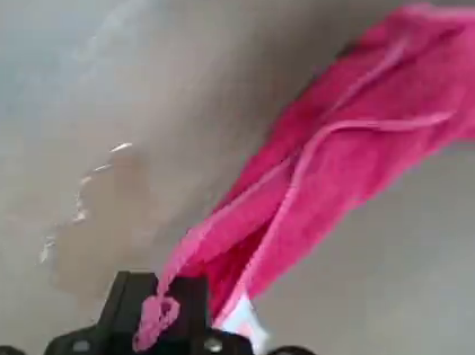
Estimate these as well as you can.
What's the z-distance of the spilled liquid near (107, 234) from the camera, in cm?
33.2 cm
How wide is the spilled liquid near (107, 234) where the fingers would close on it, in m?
0.064 m
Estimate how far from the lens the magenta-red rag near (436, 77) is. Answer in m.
0.247 m
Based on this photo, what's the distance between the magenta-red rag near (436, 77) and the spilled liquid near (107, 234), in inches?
9.6 in
